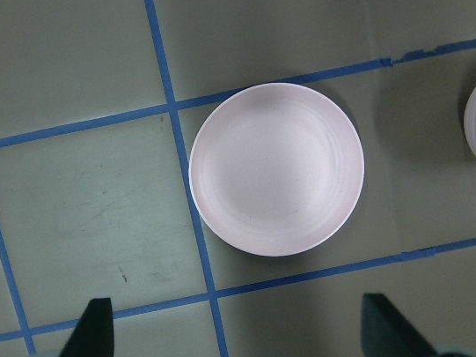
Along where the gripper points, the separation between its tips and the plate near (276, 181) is 33.0 cm.
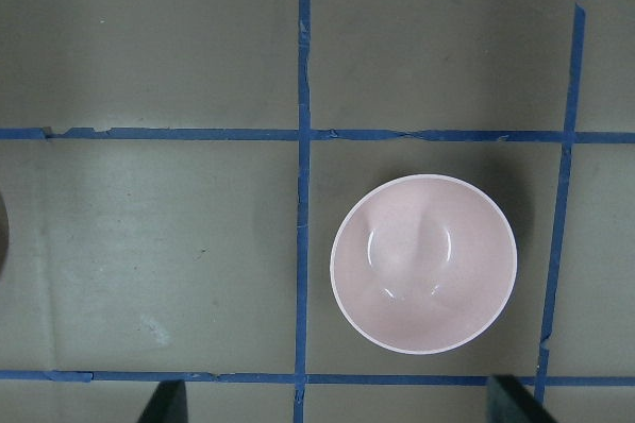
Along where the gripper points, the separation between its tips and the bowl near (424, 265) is 29.8 cm.
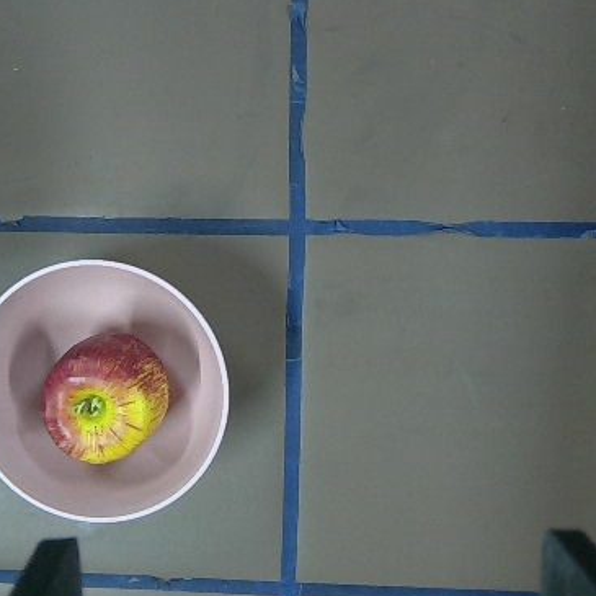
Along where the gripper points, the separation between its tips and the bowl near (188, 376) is 32.2 cm.
